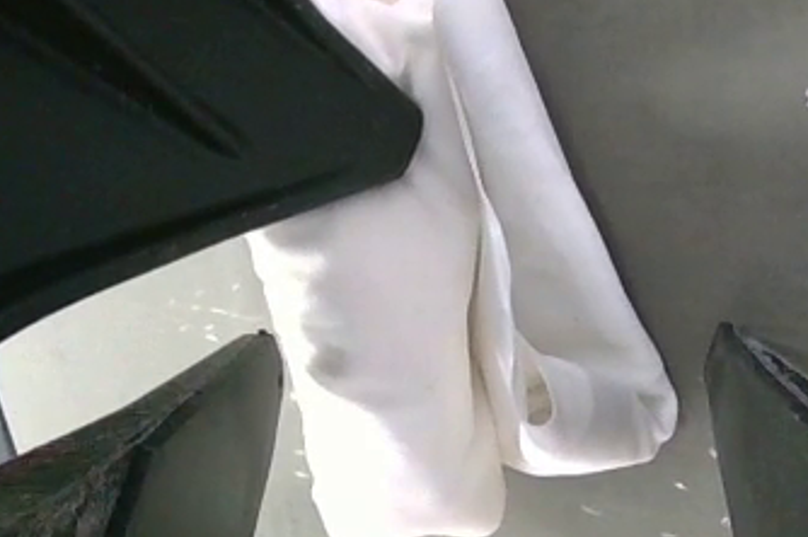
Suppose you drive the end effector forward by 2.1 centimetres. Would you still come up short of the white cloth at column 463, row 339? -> No
